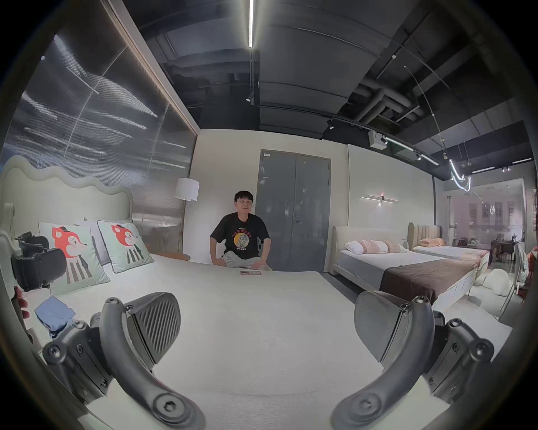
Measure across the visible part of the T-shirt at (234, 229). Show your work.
Real size ≈ 46.7 cm
Endpoints: (220, 221), (257, 244)
Apparent size = √((257 - 220)² + (244 - 221)²) = 44 px
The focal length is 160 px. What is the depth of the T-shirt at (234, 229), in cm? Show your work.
Depth = focal length × real size / apparent size = 160 × 46.7 / 44 = 169.8 cm
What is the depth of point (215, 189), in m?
2.847
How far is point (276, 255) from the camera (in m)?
2.905
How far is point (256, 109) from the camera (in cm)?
295.0
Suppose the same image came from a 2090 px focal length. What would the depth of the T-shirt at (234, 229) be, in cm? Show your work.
Depth = focal length × real size / apparent size = 2090 × 46.7 / 44 = 2218.2 cm
